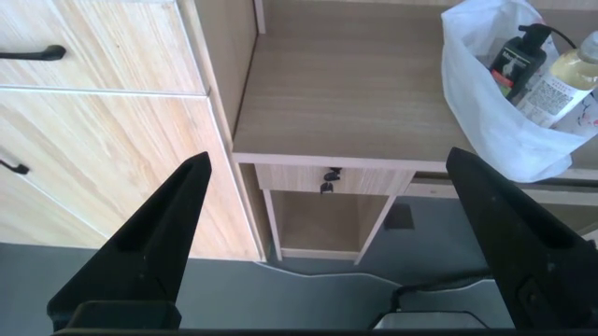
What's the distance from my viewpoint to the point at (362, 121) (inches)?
about 21.6 in
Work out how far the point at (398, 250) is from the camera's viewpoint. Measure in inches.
about 46.0 in
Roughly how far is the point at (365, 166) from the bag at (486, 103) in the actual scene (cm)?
about 19.7 cm
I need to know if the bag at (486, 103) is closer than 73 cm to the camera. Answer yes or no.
yes
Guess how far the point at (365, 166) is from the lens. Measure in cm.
about 51.8 cm
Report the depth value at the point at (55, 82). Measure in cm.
about 41.9 cm
